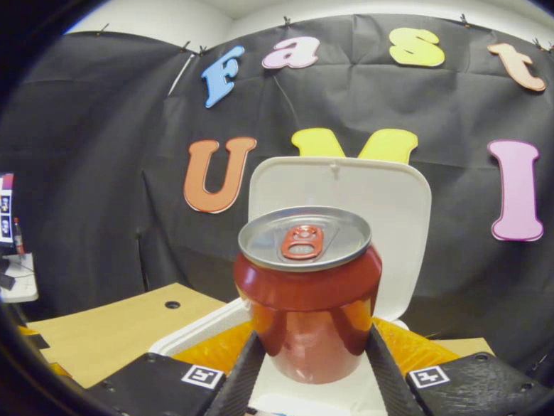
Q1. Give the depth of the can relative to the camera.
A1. About 7.5 cm.

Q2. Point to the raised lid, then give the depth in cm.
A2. (390,203), 19.2 cm

